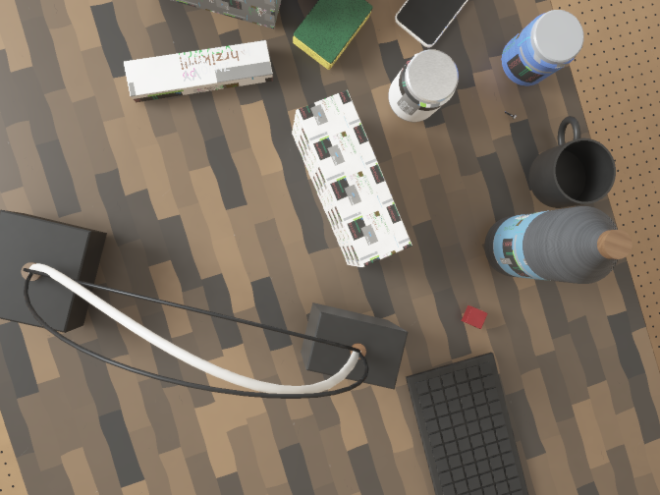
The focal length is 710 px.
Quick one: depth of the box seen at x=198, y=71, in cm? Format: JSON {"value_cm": 93.7}
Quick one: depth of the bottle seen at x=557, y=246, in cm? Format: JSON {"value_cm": 76.5}
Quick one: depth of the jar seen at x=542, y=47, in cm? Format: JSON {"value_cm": 88.8}
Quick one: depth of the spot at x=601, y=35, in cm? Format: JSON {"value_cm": 196.5}
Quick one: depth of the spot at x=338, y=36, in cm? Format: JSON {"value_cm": 95.4}
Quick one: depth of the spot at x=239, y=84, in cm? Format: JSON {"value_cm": 97.2}
